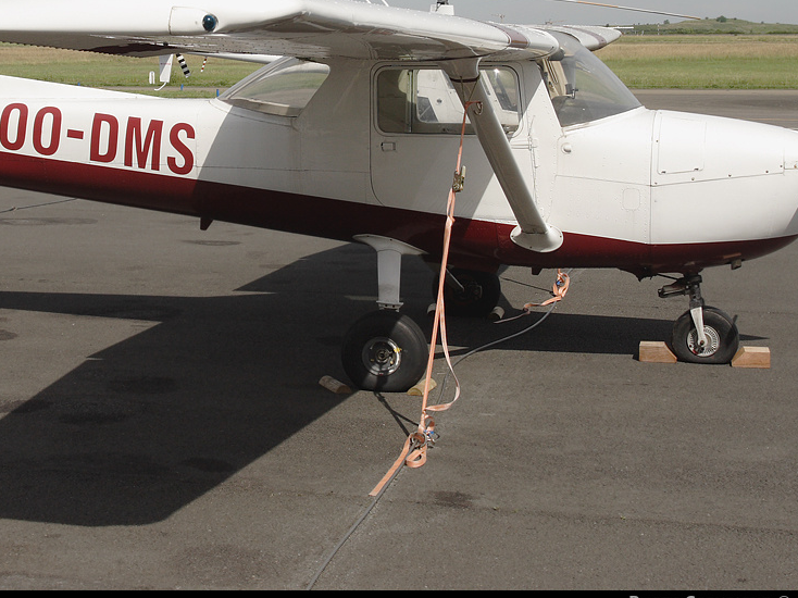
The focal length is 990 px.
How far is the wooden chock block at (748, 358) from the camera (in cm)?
677.0
